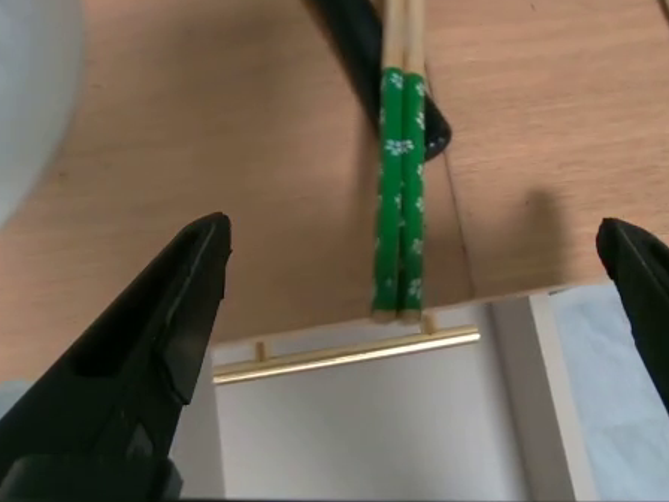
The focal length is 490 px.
true distance the point at <412, 428> to the point at <254, 283> ... 0.44 m
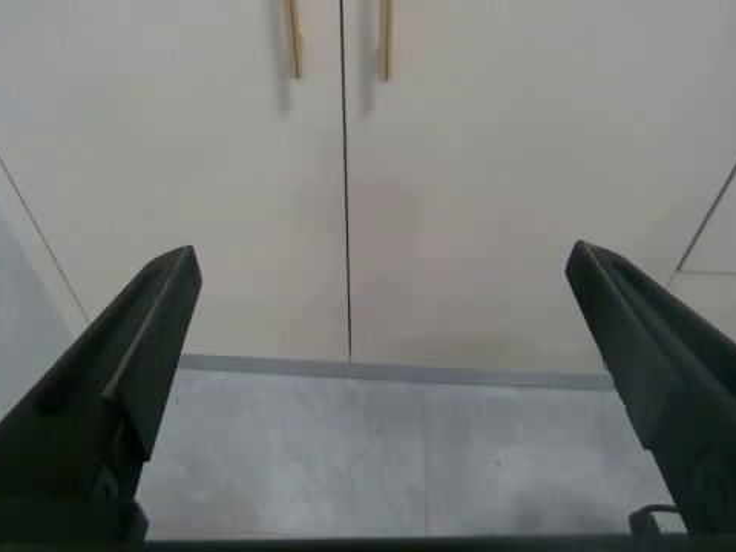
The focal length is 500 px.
true distance the point at <494, 249> to the double cabinet doors seen at <350, 169> ... 0.21 m
